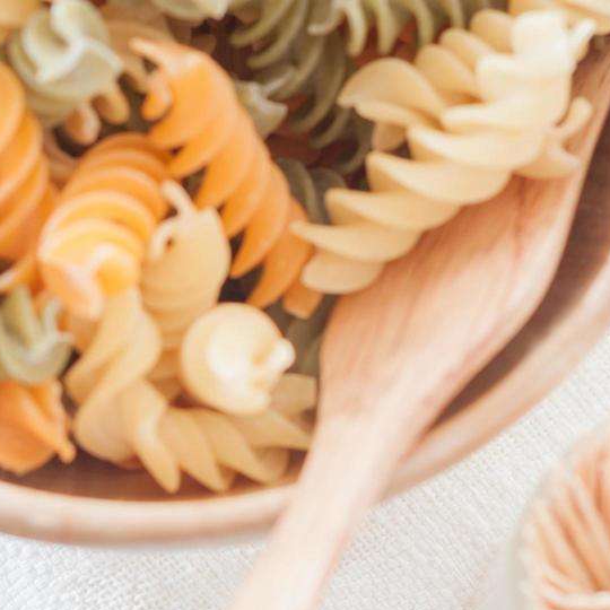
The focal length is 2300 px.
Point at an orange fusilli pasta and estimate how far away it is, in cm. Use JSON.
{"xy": [226, 168], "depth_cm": 27.9}
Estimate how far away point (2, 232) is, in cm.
28.0
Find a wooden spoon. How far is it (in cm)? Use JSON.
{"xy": [346, 477], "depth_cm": 26.9}
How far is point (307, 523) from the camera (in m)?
0.267
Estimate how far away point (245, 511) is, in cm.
27.2
